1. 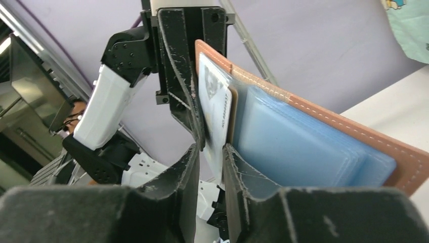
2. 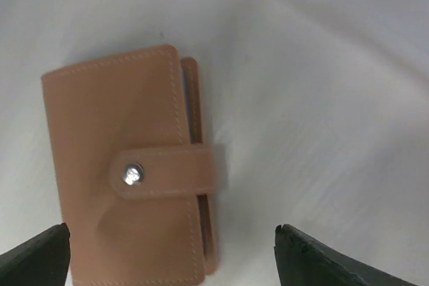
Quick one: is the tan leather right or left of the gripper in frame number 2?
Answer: left
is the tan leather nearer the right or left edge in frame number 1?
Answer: right
